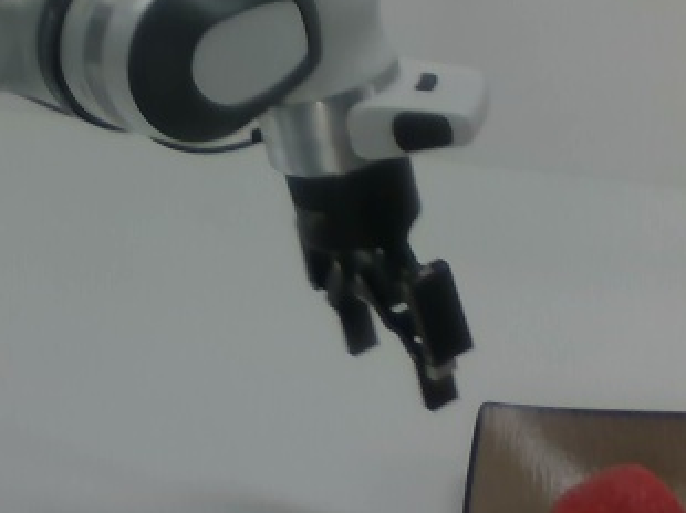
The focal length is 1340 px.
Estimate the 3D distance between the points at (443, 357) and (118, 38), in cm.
27.1
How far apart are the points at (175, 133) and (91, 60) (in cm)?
5.8
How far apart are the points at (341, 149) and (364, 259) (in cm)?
9.0
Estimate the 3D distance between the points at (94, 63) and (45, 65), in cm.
5.6
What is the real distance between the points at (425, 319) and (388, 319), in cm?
3.6
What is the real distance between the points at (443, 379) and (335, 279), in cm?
9.4
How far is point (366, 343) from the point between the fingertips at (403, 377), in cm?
4.4
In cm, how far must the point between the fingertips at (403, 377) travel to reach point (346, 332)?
5.0
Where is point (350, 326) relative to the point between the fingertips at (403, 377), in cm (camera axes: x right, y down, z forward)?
-3.0, -3.0, 2.7
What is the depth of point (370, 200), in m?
0.768
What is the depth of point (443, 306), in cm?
76.7
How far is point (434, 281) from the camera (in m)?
0.762
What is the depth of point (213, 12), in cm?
66.2
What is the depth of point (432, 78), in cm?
75.3
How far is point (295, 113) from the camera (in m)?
0.742
